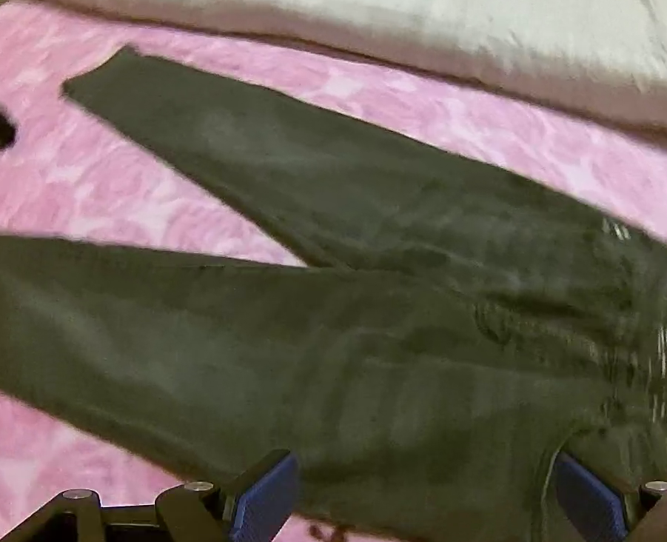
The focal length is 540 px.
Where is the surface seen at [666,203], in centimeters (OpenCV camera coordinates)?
(44.1, -9.8, 62.6)

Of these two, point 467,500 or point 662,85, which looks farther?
point 662,85

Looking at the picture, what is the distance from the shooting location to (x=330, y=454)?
0.392m

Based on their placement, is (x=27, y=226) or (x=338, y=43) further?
(x=338, y=43)

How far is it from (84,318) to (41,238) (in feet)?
0.457

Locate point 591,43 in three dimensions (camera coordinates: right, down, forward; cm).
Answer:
(37.5, -35.3, 70.3)

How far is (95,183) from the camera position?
1.995 ft

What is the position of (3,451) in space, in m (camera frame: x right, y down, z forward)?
(-0.289, 0.145, 0.384)

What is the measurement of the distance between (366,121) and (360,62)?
16.9 cm

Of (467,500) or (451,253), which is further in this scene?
(451,253)

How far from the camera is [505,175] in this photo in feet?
2.048

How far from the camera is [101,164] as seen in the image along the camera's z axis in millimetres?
633

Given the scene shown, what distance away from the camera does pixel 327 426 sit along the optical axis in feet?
1.338

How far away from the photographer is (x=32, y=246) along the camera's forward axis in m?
0.543

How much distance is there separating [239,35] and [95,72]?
0.808ft

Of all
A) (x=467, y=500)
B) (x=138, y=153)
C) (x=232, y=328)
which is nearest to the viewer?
(x=467, y=500)

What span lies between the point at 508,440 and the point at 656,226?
38.4cm

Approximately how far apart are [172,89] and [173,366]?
17.93 inches

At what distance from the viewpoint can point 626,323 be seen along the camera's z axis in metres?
0.470

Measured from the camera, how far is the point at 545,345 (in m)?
0.450

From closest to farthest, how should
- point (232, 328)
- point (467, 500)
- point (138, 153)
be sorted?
point (467, 500) → point (232, 328) → point (138, 153)

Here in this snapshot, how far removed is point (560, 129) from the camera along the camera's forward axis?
71.5cm

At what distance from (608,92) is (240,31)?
1.960 ft
